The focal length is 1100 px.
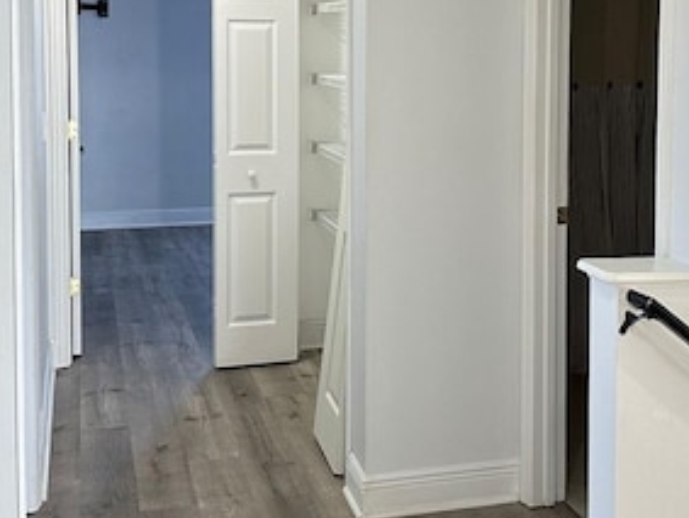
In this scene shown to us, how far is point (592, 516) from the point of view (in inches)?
104

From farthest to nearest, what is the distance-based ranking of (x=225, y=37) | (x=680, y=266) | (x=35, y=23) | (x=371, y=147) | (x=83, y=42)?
(x=83, y=42), (x=225, y=37), (x=35, y=23), (x=371, y=147), (x=680, y=266)

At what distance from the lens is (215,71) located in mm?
4838

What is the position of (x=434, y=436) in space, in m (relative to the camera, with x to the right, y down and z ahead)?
(0.28, 0.54, 3.47)

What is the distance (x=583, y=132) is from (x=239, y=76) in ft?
5.17

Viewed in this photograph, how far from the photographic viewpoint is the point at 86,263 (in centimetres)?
739

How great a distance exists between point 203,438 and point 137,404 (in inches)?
19.3

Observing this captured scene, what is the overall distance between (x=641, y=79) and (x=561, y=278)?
1943 mm

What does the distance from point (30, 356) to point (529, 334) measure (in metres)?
1.49

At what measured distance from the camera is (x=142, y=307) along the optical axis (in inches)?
243

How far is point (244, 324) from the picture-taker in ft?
16.4

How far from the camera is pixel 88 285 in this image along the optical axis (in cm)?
672

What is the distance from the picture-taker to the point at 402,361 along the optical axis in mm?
3400

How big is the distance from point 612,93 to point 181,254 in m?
3.62

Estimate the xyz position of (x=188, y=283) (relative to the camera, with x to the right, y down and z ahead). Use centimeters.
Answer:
(-93, 13, 675)

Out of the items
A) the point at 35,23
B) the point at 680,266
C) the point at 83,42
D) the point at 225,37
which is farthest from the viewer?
the point at 83,42

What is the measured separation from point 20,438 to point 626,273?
1.43 metres

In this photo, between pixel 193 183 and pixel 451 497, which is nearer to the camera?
pixel 451 497

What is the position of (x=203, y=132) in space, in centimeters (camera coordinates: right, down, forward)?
(-111, -101, 874)

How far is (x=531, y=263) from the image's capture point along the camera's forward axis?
3.39 metres

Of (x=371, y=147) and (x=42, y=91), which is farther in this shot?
(x=42, y=91)

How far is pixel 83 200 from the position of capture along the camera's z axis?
859cm
